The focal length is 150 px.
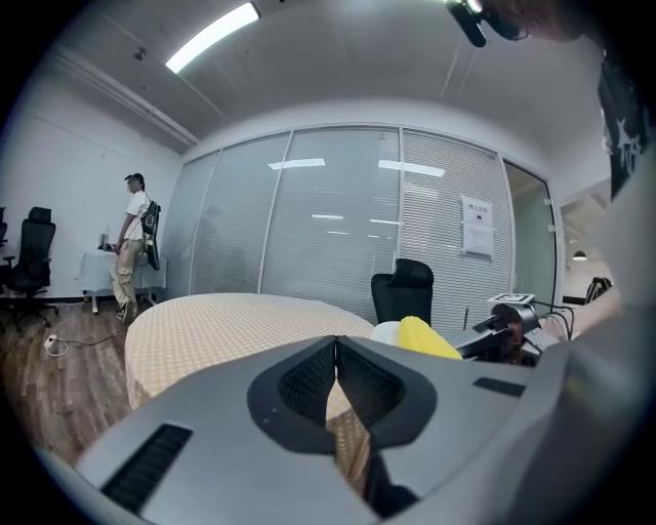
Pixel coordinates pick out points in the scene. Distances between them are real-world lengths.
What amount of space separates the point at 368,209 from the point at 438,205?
22.50 inches

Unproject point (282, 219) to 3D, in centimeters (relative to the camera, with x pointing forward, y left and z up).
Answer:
(128.6, 41.4, 37.2)

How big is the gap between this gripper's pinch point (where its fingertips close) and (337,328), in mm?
571

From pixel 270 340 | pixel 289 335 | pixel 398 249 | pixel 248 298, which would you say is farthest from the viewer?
pixel 398 249

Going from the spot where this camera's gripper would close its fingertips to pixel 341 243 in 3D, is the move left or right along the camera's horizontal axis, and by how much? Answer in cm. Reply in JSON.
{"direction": "right", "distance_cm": 8.3}

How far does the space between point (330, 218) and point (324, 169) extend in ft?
1.576

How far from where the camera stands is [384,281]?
2.800 ft

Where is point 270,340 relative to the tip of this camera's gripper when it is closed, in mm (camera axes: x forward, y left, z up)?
(333, 199, -197)

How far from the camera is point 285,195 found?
1.299 m

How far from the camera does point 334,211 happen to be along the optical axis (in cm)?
120.2

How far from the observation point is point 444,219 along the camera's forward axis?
102.7 centimetres

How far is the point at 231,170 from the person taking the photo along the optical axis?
1.472 metres

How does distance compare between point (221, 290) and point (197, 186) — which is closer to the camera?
point (221, 290)

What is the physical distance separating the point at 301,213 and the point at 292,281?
57.1cm

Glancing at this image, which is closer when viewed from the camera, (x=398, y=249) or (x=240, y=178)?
(x=398, y=249)

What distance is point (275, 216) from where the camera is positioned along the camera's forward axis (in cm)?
130.3

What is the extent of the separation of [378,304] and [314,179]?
1.130 m

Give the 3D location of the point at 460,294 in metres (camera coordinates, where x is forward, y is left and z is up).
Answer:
(0.968, -1.006, -0.249)

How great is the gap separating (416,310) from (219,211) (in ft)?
6.696

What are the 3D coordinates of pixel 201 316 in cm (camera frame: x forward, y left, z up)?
(48.3, 50.3, -21.1)

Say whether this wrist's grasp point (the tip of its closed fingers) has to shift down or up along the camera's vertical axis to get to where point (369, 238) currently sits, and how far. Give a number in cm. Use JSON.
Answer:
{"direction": "up", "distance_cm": 23.6}

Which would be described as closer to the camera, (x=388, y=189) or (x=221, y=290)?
(x=388, y=189)

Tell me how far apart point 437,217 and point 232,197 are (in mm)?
1959

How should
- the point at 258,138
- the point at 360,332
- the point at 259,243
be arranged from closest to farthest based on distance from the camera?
the point at 360,332 < the point at 259,243 < the point at 258,138

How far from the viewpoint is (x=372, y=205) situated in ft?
3.762

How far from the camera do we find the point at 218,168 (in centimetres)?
152.7

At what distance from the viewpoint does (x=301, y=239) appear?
4.064 ft
